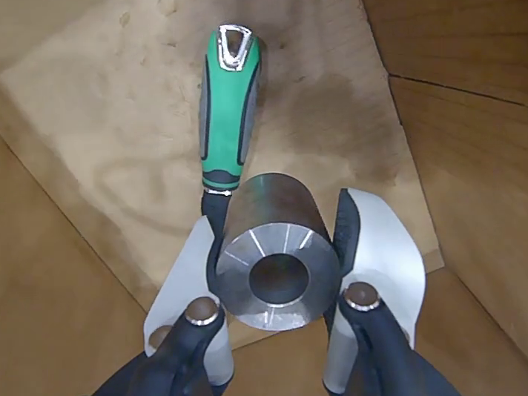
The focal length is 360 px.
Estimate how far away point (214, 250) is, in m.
0.109
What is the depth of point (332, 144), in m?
0.223
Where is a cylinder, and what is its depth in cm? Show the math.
Location: (274, 274)
Endpoints: (220, 252), (334, 252)
Size in pixels = 334 - 220 = 114 px
Actual size ≈ 3.1 cm
Distance = focal length * actual size / size in pixels = 360 * 3.1 / 114 = 9.8 cm
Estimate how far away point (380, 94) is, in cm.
21.1
